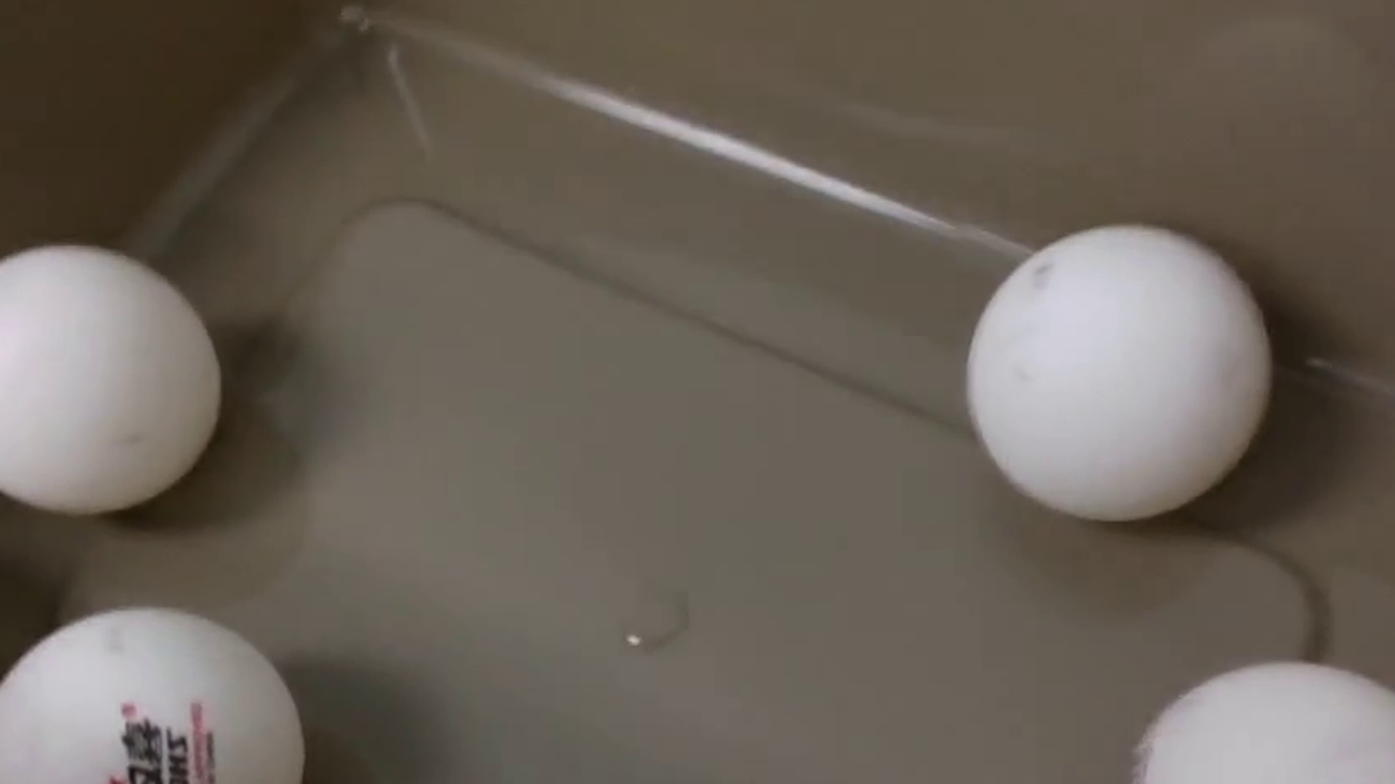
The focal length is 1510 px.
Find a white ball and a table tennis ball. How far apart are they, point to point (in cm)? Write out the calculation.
White ball: pixel (1120, 353), depth ≈ 20.0 cm
Table tennis ball: pixel (139, 729), depth ≈ 18.5 cm
Gap across the image ≈ 13.2 cm
Depth gap = 20.0 − 18.5 = 1.5 cm
Straight-line distance = √(gap across the image² + depth gap²) = √(13.2² + 1.5²) = 13.3 cm
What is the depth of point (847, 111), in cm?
25.2
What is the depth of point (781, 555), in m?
0.226
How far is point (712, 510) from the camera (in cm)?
23.1
